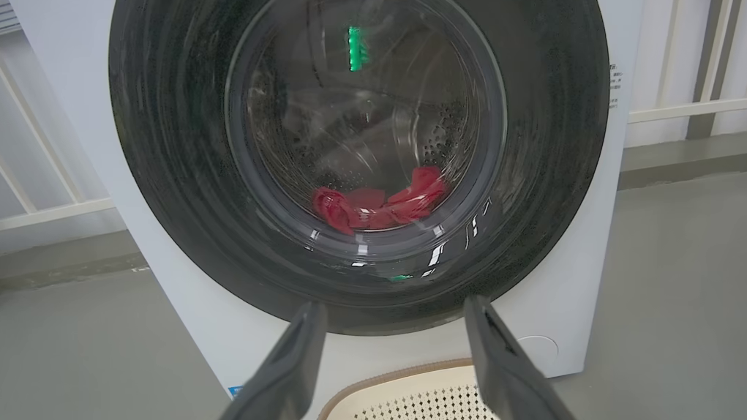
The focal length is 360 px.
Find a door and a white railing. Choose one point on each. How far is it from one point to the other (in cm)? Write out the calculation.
Door: at (159, 137), depth ≈ 30.3 cm
White railing: at (729, 99), depth ≈ 102.2 cm
Gap in the image plane ≈ 123.4 cm
Depth gap = 102.2 - 30.3 = 71.9 cm
Distance = sqrt(gap in the image plane^2 + depth gap^2) = sqrt(123.4^2 + 71.9^2) = 142.8 cm
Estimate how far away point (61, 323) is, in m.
0.944
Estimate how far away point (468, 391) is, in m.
0.518
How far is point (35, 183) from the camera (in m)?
0.974
